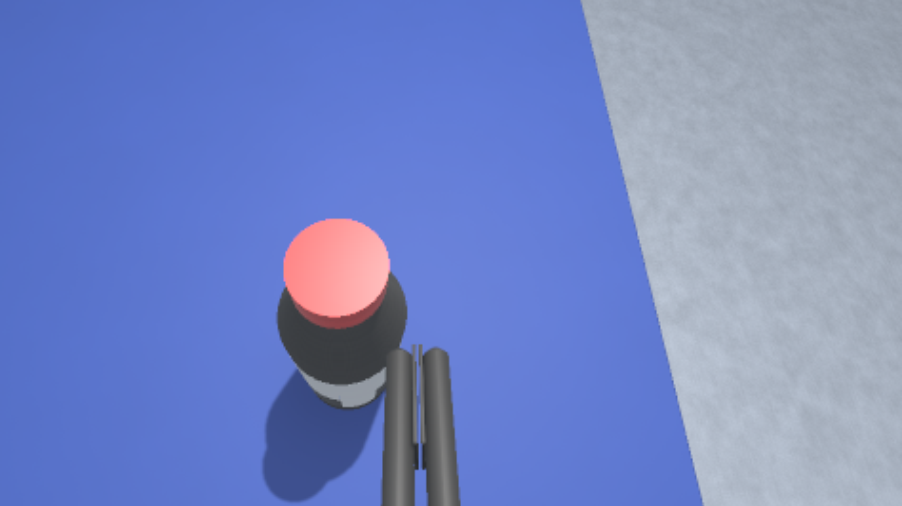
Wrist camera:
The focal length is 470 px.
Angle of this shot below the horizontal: 65 deg
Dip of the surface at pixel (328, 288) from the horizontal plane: 0 deg
